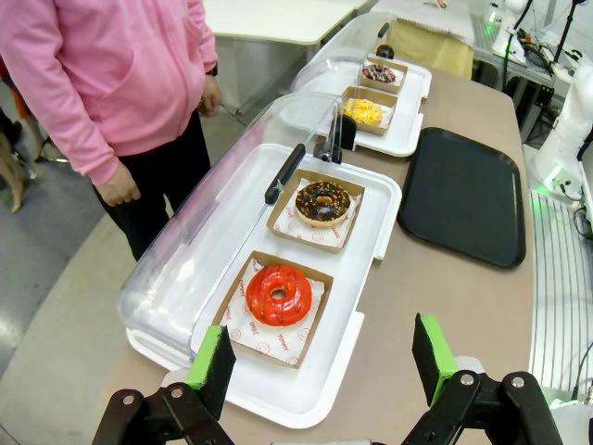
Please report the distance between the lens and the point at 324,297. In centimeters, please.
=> About 47.8 cm.
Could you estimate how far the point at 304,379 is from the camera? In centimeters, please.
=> About 42.2 cm.
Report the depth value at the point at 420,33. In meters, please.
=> The camera is 1.260 m from the point at 420,33.
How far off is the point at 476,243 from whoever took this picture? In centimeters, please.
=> It's roughly 55.7 cm from the lens.
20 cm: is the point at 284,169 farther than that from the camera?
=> yep
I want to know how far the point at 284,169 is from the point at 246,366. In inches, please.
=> About 10.5 in, straight-line.
